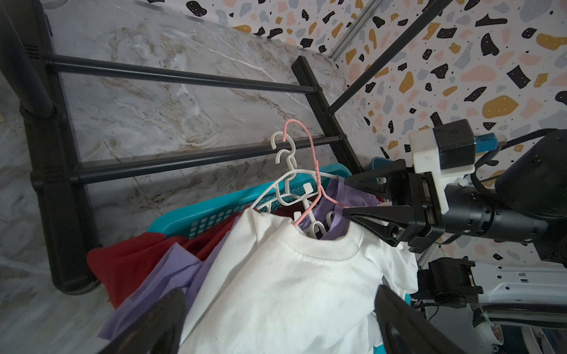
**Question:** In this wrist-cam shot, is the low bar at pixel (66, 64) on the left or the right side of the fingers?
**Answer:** The answer is left.

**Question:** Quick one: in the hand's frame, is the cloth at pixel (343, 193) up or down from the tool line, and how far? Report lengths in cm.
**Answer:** You'd move 6.2 centimeters down.

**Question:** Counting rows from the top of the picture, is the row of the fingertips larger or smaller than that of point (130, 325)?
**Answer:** The row number is smaller for the fingertips.

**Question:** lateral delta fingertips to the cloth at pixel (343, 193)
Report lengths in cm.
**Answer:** It's 9.8 centimeters right.

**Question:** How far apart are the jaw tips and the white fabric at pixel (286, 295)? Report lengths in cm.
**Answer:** My estimate: 10.1 centimeters.

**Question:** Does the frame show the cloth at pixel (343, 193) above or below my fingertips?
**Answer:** In the frame, the cloth at pixel (343, 193) is above the fingertips.

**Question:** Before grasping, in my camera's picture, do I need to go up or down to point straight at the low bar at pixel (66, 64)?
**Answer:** Move the hand up.

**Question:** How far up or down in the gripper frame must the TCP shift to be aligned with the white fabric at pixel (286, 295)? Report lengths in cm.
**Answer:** Move the gripper 8.1 centimeters down.

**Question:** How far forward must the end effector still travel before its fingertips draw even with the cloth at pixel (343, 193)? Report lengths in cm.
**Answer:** Estimated 20.5 centimeters.

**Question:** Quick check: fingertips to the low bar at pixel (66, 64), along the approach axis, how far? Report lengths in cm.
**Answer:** Estimated 25.6 centimeters.

